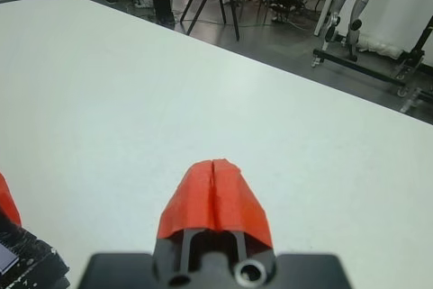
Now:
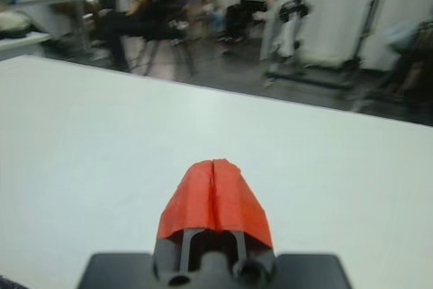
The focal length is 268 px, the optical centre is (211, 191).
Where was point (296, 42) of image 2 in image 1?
[356, 22]
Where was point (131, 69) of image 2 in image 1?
[174, 24]
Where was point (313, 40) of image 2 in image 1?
[374, 23]
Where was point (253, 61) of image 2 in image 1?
[303, 35]
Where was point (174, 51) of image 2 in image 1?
[220, 11]
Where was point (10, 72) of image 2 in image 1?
[52, 9]
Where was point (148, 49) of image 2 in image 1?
[193, 4]
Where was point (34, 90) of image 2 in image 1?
[73, 33]
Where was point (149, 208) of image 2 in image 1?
[172, 182]
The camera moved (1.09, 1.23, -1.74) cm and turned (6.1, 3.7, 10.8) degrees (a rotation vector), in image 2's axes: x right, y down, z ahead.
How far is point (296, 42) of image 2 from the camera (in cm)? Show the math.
Same point in image 1: (356, 22)
Lens distortion: small
Without the rotation = (356, 22) rotated by (-6.1, -3.7, -10.8) degrees = (298, 43)
Shift in x = 298 − 296 = 2 px, too small to triangulate
Depth by eye ≈ 263.6 cm
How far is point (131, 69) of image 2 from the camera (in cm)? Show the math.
Same point in image 1: (174, 24)
Lens distortion: small
Without the rotation = (174, 24) rotated by (-6.1, -3.7, -10.8) degrees = (132, 70)
Shift in x = 132 − 131 = 1 px, too small to triangulate
Depth by eye ≈ 281.4 cm
